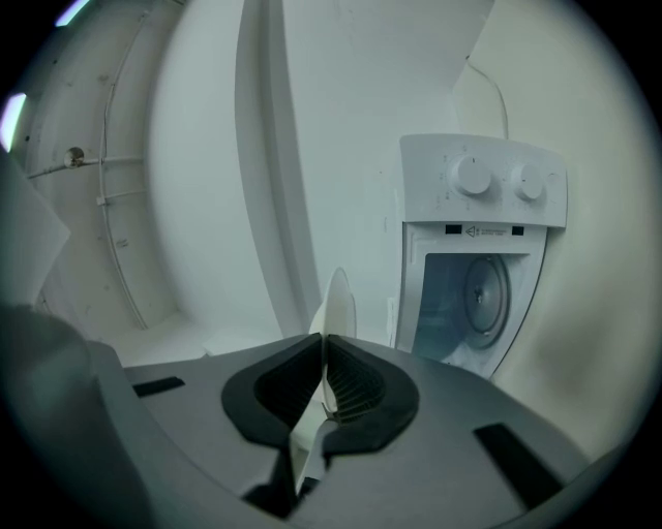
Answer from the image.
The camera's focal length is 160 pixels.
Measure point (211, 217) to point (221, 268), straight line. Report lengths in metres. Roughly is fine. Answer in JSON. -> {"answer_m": 0.24}
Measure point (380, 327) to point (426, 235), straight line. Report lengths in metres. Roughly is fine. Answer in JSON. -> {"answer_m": 0.59}
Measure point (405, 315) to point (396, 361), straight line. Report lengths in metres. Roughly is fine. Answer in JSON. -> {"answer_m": 0.18}
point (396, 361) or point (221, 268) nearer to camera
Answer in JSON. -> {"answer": "point (396, 361)"}
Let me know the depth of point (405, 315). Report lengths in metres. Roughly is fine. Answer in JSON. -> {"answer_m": 0.23}
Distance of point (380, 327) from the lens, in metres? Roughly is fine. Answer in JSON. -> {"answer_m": 0.66}
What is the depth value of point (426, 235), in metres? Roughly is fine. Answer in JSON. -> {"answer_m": 0.18}
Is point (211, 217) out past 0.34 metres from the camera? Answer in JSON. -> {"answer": true}
